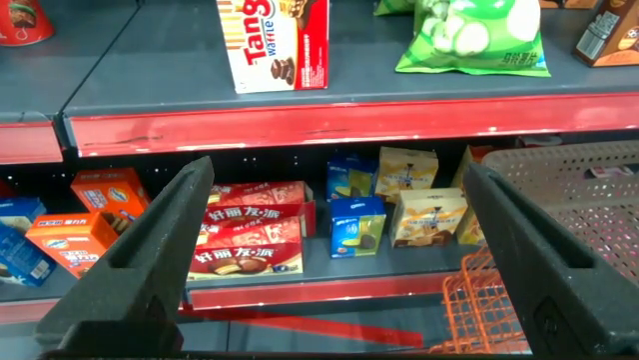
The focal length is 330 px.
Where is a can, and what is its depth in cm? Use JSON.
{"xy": [25, 24], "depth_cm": 38.4}
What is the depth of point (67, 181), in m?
0.710
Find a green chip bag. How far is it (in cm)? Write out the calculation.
Position in the image: (480, 40)
Endpoints: (414, 38), (540, 38)
Size in pixels = 540 - 414 = 126 px
Real size ≈ 12.9 cm
Depth = focal length × real size / size in pixels = 330 × 12.9 / 126 = 33.8 cm
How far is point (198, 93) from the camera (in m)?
0.318
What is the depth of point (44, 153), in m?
0.310
